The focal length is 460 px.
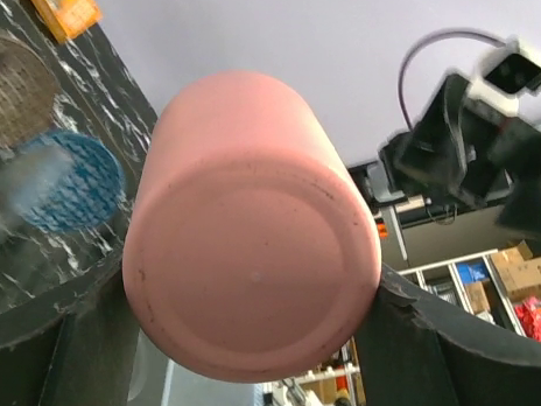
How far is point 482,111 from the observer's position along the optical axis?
0.436m

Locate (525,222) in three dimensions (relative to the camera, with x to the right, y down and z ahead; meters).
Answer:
(0.221, 0.017, 0.399)

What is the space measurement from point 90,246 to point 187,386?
0.965 ft

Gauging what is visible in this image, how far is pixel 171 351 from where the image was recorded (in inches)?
4.35

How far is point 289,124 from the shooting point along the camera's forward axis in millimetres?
114

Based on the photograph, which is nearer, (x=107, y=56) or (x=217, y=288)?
(x=217, y=288)

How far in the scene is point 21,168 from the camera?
36.8cm

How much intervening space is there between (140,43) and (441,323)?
90.3cm

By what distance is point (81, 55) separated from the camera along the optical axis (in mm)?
715

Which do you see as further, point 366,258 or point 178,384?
point 178,384

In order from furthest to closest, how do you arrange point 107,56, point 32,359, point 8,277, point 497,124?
point 107,56
point 8,277
point 497,124
point 32,359

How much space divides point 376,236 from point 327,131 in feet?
3.096

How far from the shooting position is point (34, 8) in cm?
63.2

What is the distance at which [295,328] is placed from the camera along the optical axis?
11.1 centimetres

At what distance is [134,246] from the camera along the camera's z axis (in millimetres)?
100

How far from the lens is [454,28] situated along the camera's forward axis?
88.2 centimetres

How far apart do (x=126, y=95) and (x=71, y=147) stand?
402 mm

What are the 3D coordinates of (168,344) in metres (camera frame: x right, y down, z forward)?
(-0.025, 0.034, 0.110)

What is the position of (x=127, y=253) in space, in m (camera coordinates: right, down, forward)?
(-0.032, 0.011, 0.101)

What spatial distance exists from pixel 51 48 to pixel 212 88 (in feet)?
2.040

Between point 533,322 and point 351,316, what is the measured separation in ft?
13.191

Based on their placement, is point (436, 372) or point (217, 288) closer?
point (436, 372)

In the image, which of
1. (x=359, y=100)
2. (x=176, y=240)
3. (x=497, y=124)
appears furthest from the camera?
(x=359, y=100)
